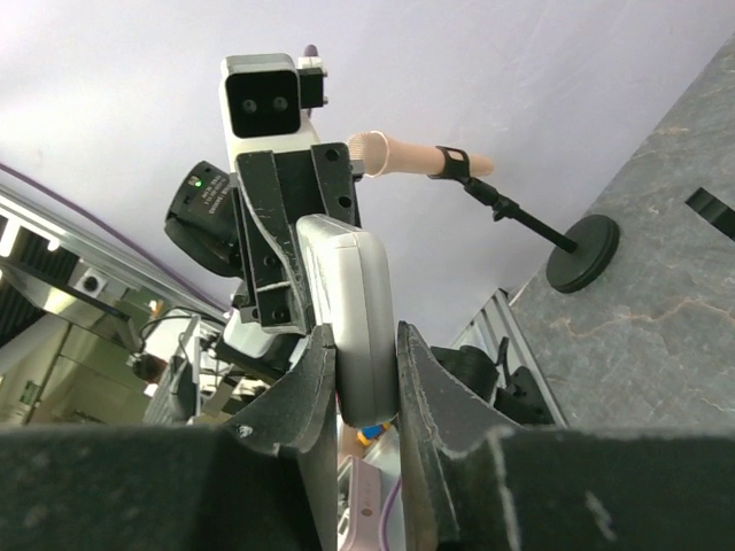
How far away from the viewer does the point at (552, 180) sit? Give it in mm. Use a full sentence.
The point at (552, 180) sits 744 mm from the camera.
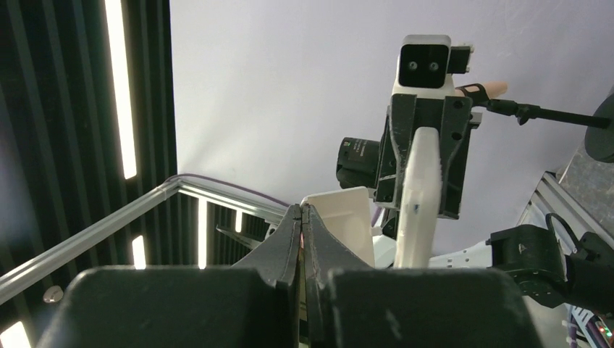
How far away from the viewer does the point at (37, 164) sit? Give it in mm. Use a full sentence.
The point at (37, 164) sits 1739 mm from the camera.
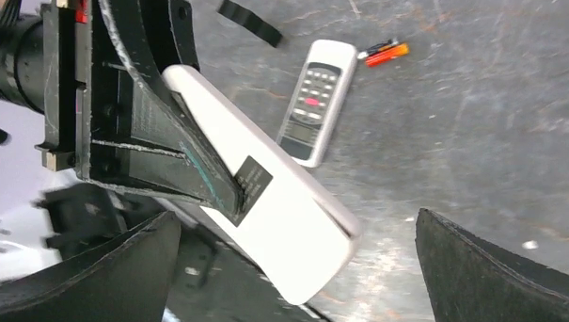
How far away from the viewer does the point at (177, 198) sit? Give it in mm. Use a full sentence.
The point at (177, 198) sits 209 mm from the camera.
